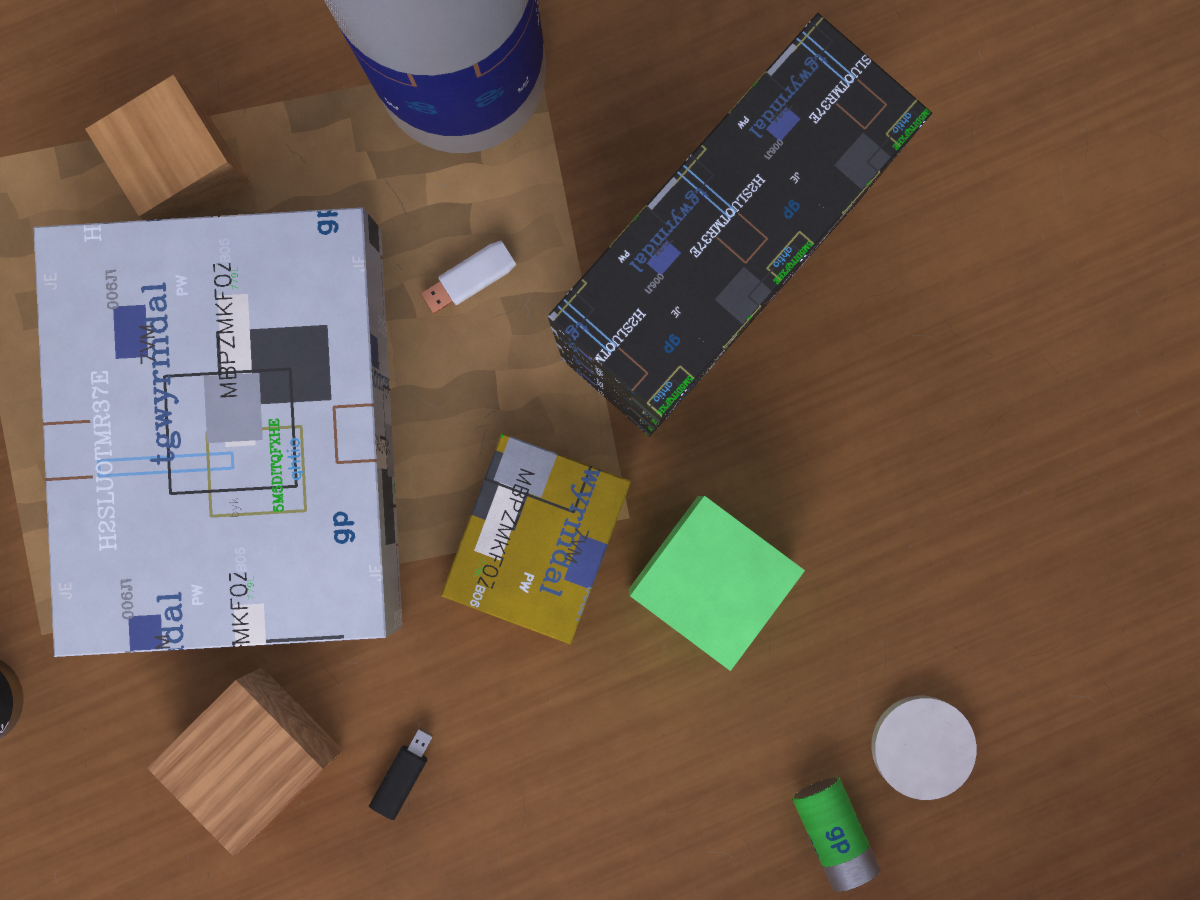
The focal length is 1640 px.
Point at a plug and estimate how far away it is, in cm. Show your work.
Location: (401, 776)
Endpoints: (381, 813), (426, 731)
Size in pixels = sqrt((426 - 381)^2 + (813 - 731)^2) = 94 px
Actual size ≈ 4.6 cm
Depth = focal length * actual size / size in pixels = 1640 * 4.6 / 94 = 80.3 cm
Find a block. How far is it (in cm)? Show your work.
Location: (167, 153)
Endpoints: (119, 184), (214, 126)
Size in pixels = sqrt((214 - 119)^2 + (184 - 126)^2) = 111 px
Actual size ≈ 5.4 cm
Depth = focal length * actual size / size in pixels = 1640 * 5.4 / 111 = 79.8 cm
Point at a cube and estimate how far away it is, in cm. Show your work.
Location: (715, 581)
Endpoints: (663, 542), (767, 620)
Size in pixels = sqrt((767 - 663)^2 + (620 - 542)^2) = 130 px
Actual size ≈ 6.1 cm
Depth = focal length * actual size / size in pixels = 1640 * 6.1 / 130 = 77.0 cm
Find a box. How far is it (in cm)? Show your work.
Location: (535, 538)
Endpoints: (505, 619), (566, 457)
Size in pixels = sqrt((566 - 505)^2 + (619 - 457)^2) = 173 px
Actual size ≈ 8.5 cm
Depth = focal length * actual size / size in pixels = 1640 * 8.5 / 173 = 80.6 cm
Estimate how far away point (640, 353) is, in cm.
63.9
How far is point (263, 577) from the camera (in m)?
0.78
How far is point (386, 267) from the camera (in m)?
0.84
